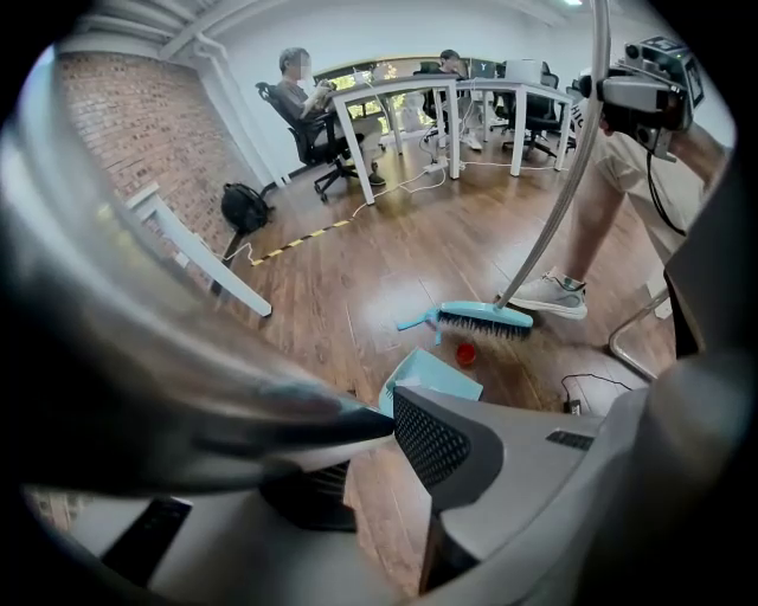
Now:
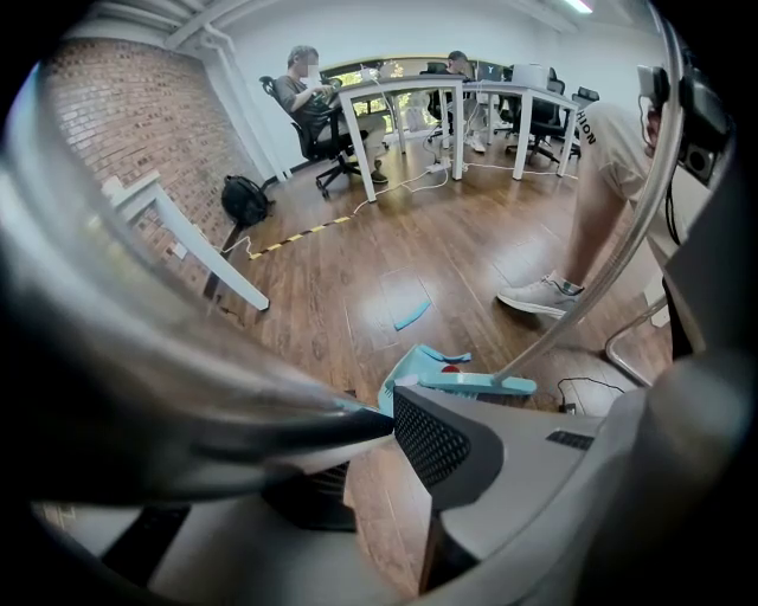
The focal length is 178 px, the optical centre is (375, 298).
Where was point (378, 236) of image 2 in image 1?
[377, 238]
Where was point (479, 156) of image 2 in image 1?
[476, 154]
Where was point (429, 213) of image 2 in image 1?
[428, 214]
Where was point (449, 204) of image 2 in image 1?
[448, 203]
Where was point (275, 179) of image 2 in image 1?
[274, 185]
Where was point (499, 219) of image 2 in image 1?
[498, 217]
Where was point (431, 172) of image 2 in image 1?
[429, 172]
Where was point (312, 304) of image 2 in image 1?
[314, 309]
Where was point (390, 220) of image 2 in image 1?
[389, 222]
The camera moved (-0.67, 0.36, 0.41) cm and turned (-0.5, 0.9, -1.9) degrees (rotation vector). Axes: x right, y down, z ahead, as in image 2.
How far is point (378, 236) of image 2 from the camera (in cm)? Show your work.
Same point in image 1: (377, 238)
Lens distortion: small
Corrected for the turn = (377, 238) rotated by (0.5, -0.9, 1.9) degrees = (376, 236)
Disparity in x = 376 - 378 = -2 px, too small to triangulate
Depth by eye ≈ 97.8 cm
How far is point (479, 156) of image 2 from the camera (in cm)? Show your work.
Same point in image 1: (476, 154)
Lens distortion: too large to triangulate
Depth by eye ≈ 159.6 cm
